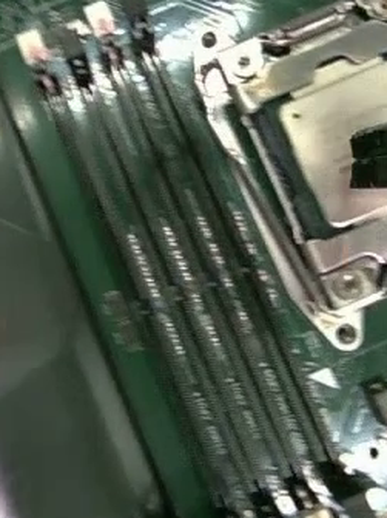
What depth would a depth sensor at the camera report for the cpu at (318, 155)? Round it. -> 7 inches.
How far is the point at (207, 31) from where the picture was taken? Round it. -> 7 inches.
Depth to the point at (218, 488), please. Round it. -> 7 inches.
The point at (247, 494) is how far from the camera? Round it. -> 7 inches.
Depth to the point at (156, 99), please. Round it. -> 7 inches.
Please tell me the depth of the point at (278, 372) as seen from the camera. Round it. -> 7 inches.
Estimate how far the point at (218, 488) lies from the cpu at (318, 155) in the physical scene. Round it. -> 4 inches.
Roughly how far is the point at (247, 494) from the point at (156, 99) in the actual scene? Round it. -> 4 inches.
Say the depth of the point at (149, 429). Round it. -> 7 inches.
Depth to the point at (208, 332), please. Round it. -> 7 inches.
